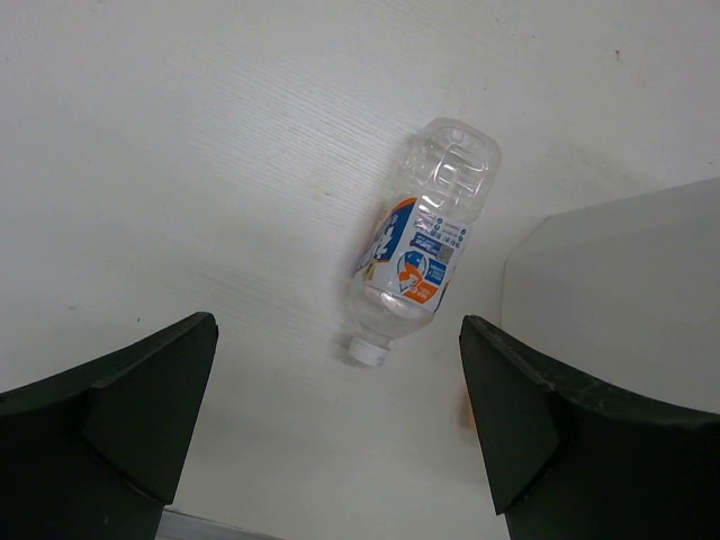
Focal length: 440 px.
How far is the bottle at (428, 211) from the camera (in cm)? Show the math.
Actual span ~ 21.7 cm
Edge pixels: (365, 362), (466, 125)
Apparent span = sqrt((466 - 365)**2 + (362 - 125)**2) = 258 px
Depth = focal length * actual span / apparent span = 440 * 21.7 / 258 = 37.0 cm
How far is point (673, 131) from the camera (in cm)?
42.4
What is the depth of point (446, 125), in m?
0.373
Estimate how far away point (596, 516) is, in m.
0.070
